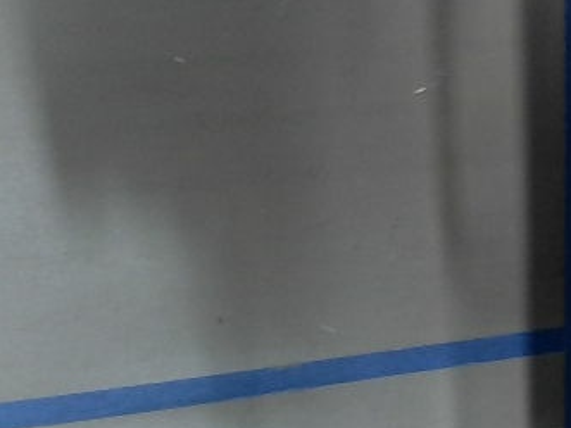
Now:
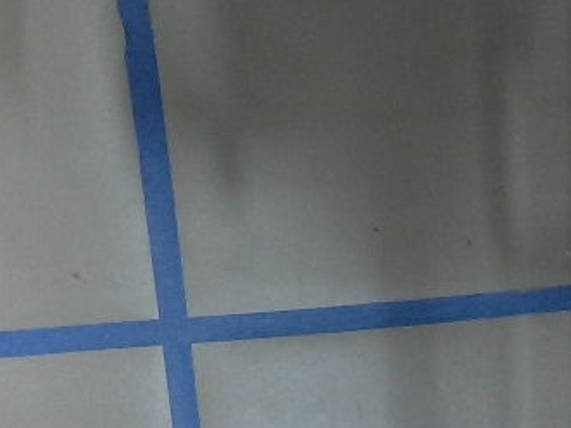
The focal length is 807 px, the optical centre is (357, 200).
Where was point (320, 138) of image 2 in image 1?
[48, 215]
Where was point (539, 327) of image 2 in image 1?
[301, 403]
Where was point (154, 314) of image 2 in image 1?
out of view
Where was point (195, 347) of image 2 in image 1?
out of view
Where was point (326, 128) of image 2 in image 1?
[56, 204]
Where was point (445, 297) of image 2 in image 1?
[199, 377]
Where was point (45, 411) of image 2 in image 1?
out of view
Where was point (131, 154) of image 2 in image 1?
out of view
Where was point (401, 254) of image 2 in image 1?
[147, 334]
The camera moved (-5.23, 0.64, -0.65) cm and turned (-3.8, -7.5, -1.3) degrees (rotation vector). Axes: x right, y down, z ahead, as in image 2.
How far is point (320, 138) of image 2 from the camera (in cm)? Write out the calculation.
In image 1: (48, 215)
Lens distortion: small
Corrected for the turn = (48, 215) rotated by (3.8, 7.5, 1.3) degrees = (164, 156)
Shift in x = 164 − 320 = -156 px
Pixels from centre = 164 − 357 = -193 px
Depth = (focal length × move right − pixels from centre × move ahead) / shift = (807 × (-5.23) − (-193) × (-0.65)) / (-156) = (-4220.61 − 125.45) / (-156) = -4346.06 / (-156) = 27.9 cm
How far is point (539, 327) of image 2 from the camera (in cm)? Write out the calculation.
In image 1: (301, 403)
Lens distortion: small
Corrected for the turn = (301, 403) rotated by (3.8, 7.5, 1.3) degrees = (403, 347)
Shift in x = 403 − 539 = -136 px
Pixels from centre = 403 − 357 = 46 px
Depth = (focal length × move right − pixels from centre × move ahead) / shift = (807 × (-5.23) − 46 × (-0.65)) / (-136) = (-4220.61 − (-29.9)) / (-136) = -4190.71 / (-136) = 30.8 cm
